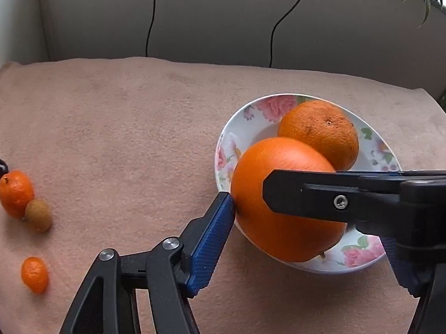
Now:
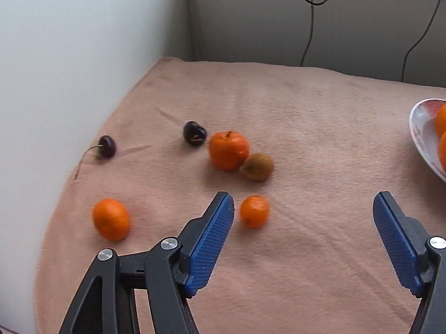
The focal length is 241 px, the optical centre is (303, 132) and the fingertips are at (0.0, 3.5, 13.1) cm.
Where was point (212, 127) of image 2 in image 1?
[14, 158]
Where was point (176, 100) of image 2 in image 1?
out of view
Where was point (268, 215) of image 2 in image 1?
[49, 279]
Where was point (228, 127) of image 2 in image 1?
[26, 157]
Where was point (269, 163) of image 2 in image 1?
[42, 213]
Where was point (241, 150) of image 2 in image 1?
[17, 199]
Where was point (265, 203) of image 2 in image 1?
[43, 264]
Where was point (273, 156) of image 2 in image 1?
[54, 198]
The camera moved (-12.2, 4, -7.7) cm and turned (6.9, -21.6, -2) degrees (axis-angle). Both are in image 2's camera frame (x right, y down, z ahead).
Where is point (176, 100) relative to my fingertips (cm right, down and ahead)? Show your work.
Match in image 1: out of view, so can't triangulate
Depth ≈ 29.3 cm
Right of the camera ≈ -17.3 cm
Down from the camera ≈ -4.5 cm
Offset = (right, down, depth) - fingertips = (-17.3, -4.5, 29.3) - (0.0, 3.5, 13.1) = (-17.3, -8.0, 16.2) cm
Between the fingers? no
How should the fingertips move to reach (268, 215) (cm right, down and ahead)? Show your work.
Match in image 1: (49, 279)
Lens distortion: too large to triangulate
Depth ≈ 19.6 cm
Right of the camera ≈ -3.1 cm
Down from the camera ≈ 7.1 cm
Offset = (right, down, depth) - fingertips = (-3.1, 7.1, 19.6) - (0.0, 3.5, 13.1) = (-3.1, 3.6, 6.5) cm
Between the fingers? no
